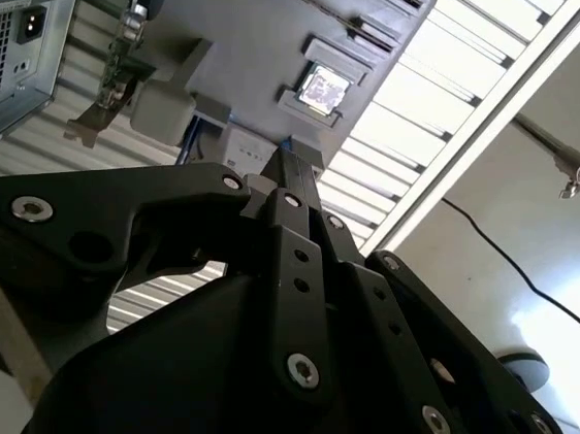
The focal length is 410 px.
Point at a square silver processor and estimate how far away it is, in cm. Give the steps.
Position in the image: (324, 89)
Opposite edges: (305, 79), (341, 101)
Span in pixels = √((341 - 305)² + (101 - 79)²) = 42 px
True span ≈ 3.6 cm
Distance from the camera = focal length · true span / span in pixels = 410 · 3.6 / 42 = 35.1 cm
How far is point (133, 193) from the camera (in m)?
0.086
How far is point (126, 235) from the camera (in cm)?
7.5
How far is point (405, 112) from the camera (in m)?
0.370
